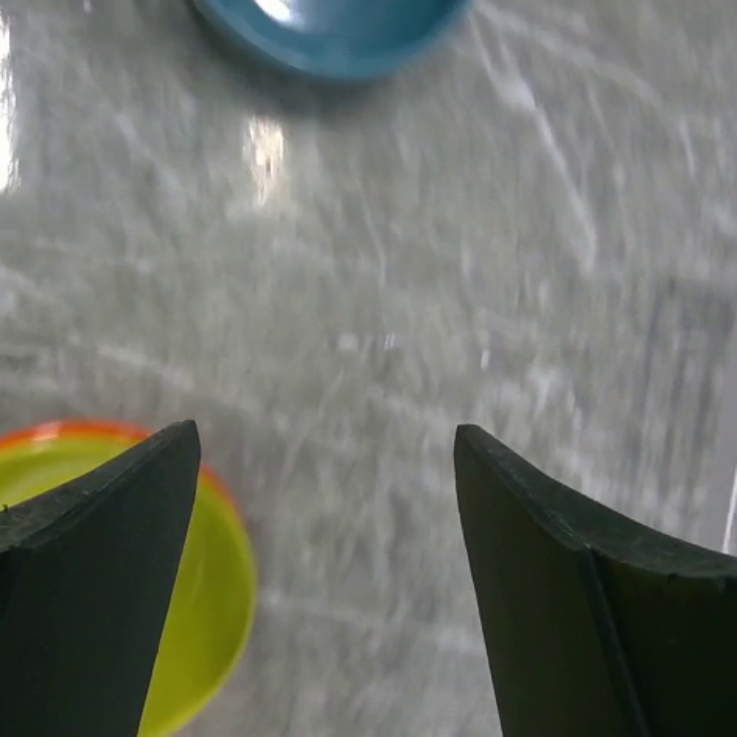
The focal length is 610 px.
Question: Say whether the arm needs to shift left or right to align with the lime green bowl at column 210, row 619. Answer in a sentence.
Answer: Horizontally, the lime green bowl is offset from the gripper to the left.

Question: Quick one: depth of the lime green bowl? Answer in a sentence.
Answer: The distance between the lens and the lime green bowl is 22.6 centimetres.

